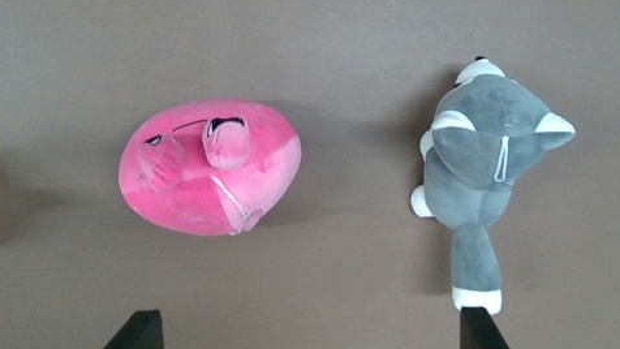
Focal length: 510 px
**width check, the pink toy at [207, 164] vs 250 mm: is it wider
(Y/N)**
N

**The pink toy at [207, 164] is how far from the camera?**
around 464 mm

